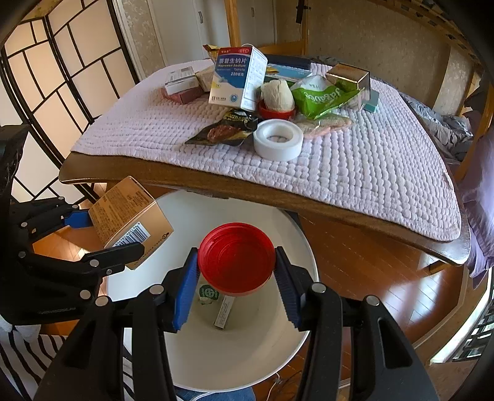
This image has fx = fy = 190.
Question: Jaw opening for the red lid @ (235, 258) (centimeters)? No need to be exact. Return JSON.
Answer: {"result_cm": 5}

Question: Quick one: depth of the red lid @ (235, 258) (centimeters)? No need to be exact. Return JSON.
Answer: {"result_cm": 12}

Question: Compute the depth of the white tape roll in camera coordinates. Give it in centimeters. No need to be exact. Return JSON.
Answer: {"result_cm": 16}

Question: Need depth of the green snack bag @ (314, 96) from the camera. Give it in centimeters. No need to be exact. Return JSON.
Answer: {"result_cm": 19}

